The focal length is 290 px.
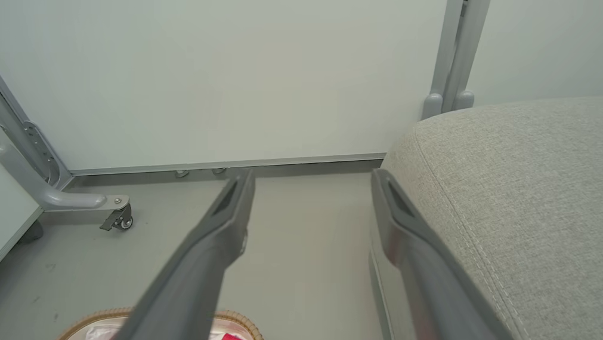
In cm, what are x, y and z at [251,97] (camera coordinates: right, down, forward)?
(-10.9, -16.0, 63.7)

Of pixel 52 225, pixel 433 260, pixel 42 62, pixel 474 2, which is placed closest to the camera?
pixel 433 260

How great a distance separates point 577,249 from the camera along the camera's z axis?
0.205m

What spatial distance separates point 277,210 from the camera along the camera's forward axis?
28.57 inches

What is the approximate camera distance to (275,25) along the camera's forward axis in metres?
0.539

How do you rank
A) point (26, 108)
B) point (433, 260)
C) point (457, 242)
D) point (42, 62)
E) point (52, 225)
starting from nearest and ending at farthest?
point (433, 260), point (457, 242), point (42, 62), point (26, 108), point (52, 225)

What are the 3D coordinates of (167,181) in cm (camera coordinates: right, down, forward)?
(-38.3, 3.4, 84.0)

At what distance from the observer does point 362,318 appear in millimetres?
516

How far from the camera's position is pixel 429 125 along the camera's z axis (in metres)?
0.374

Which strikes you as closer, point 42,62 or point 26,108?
point 42,62

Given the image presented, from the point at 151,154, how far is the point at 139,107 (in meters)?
0.137

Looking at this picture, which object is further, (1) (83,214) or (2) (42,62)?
(1) (83,214)

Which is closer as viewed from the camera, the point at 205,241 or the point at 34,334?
the point at 205,241

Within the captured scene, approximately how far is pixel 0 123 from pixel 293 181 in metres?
0.676

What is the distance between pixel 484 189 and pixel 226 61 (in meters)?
0.511

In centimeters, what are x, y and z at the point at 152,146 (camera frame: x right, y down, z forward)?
(-37.2, -5.8, 72.8)

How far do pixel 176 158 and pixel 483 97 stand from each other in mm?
746

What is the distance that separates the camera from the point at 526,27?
1.752 ft

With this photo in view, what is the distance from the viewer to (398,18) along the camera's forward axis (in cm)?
53.1

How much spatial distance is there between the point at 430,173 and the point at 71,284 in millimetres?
729

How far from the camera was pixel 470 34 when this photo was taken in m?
0.549

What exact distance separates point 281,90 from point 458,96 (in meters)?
0.384

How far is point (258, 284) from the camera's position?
583 mm
